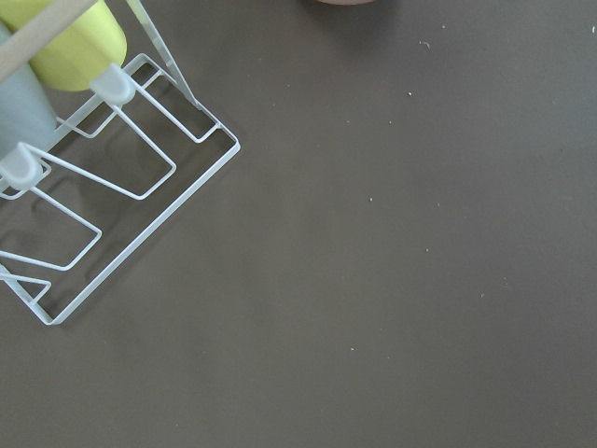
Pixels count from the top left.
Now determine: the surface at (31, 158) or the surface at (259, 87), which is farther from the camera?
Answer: the surface at (259, 87)
